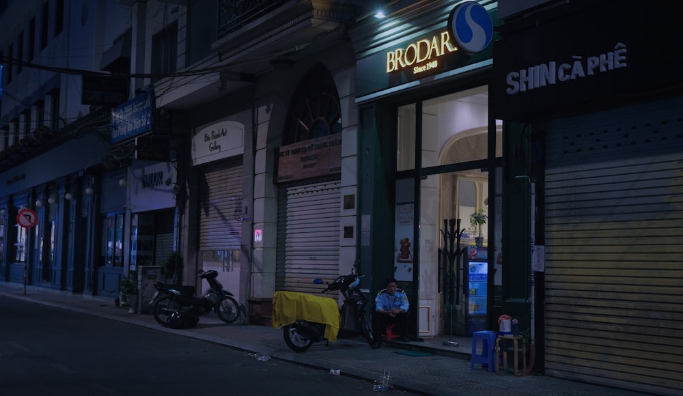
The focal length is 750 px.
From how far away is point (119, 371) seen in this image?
10484 mm

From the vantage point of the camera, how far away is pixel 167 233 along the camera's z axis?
2414 cm

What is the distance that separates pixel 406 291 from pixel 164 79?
37.3 ft

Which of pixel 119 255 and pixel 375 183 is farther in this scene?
pixel 119 255

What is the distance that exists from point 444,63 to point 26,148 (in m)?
27.9

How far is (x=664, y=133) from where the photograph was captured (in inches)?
371

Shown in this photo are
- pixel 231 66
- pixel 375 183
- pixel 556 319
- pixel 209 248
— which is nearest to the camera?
pixel 556 319

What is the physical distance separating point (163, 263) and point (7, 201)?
24.6m

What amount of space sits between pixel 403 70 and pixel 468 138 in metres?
1.70

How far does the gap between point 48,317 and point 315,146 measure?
8827 millimetres

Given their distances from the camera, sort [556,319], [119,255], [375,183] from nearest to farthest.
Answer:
[556,319]
[375,183]
[119,255]

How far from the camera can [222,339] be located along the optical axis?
14.9m

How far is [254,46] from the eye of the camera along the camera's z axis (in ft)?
55.1

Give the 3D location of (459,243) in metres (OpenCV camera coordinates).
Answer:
(2.26, 0.87, 14.49)

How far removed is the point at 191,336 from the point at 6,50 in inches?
1416

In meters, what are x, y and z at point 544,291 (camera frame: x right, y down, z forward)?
(2.89, 1.34, 10.75)

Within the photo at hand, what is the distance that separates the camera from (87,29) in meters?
30.7

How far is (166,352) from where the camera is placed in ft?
42.3

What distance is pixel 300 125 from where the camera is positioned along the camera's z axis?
17.9m

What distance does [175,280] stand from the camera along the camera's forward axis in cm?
2159

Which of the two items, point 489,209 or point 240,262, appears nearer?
point 489,209

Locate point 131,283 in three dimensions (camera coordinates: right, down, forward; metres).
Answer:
(-6.22, 2.52, 22.36)

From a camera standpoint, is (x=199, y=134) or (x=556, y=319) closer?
(x=556, y=319)
